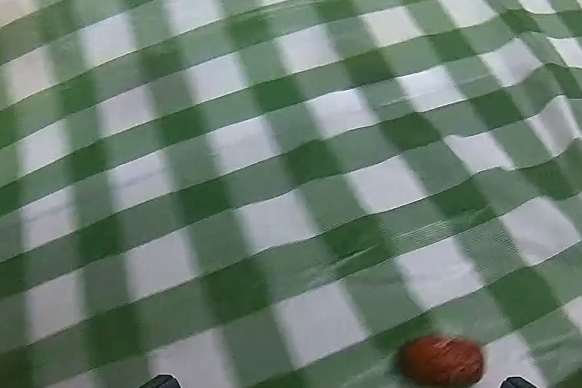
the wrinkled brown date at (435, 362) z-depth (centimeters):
18.9
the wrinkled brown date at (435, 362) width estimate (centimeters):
2.0
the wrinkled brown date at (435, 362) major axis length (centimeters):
3.5
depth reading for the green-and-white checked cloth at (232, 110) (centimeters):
27.7
